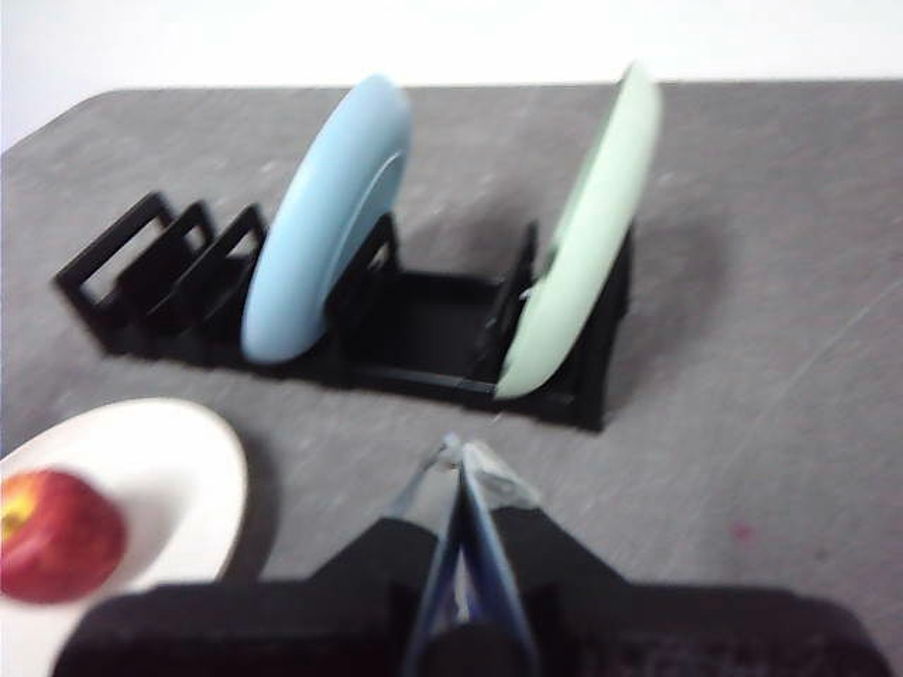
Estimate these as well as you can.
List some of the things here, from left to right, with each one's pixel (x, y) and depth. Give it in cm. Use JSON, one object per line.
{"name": "red apple", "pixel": [61, 540], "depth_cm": 32.6}
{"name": "white plate", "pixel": [175, 470], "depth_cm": 41.4}
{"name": "blue plate", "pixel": [352, 172], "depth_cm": 34.0}
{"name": "black dish rack", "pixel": [392, 327], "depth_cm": 48.3}
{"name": "light green plate", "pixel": [604, 199], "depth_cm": 28.1}

